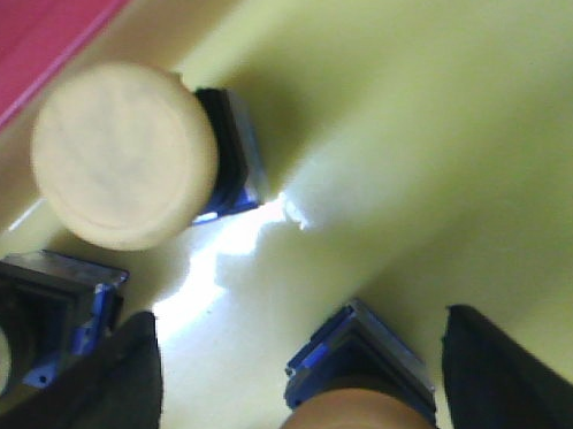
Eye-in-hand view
What depth would a depth sensor at the camera report for pixel column 86, row 313, in millimeters? Leave out the unit.
171
Compared with pixel column 304, row 311, is pixel column 447, row 374 farther from the camera? (yes/no)
no
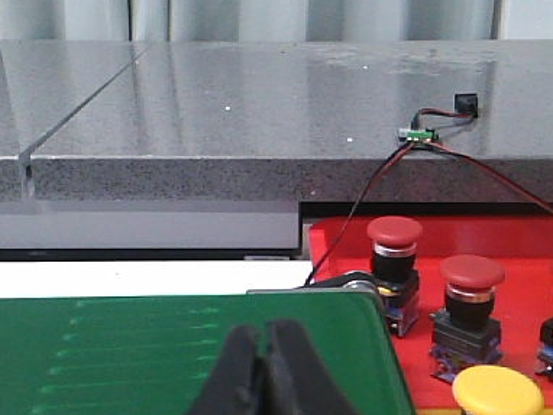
What depth would a depth sensor at the camera report for pixel column 116, row 177, in millimeters? Leave out the unit.
576
Compared with pixel column 193, row 5, is pixel column 180, row 347 farther from the camera? (yes/no)
no
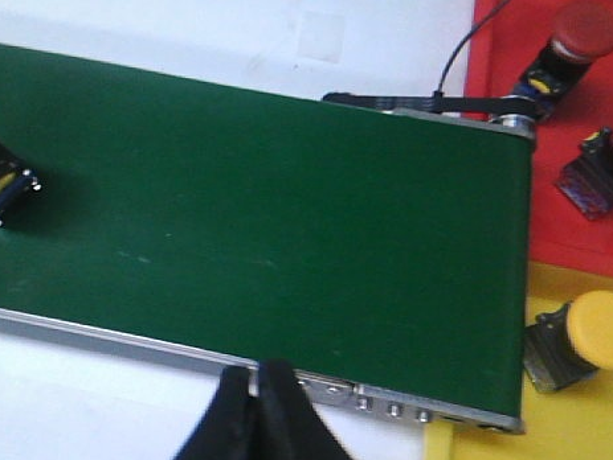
What depth would a depth sensor at the camera report for pixel column 171, row 87, in millimeters? Leave out the unit.
354
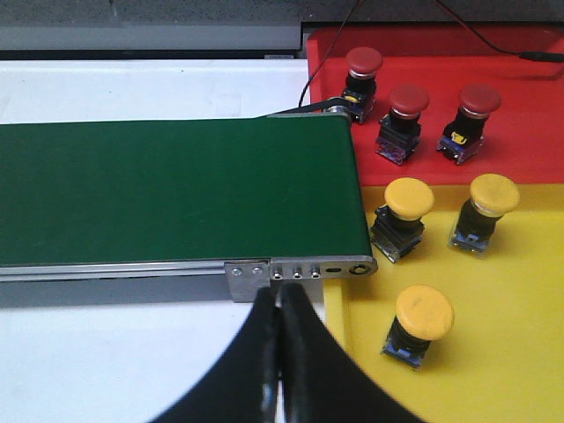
What depth would a depth sensor at the camera report for pixel column 368, row 192, in millimeters? Leave out the unit.
409
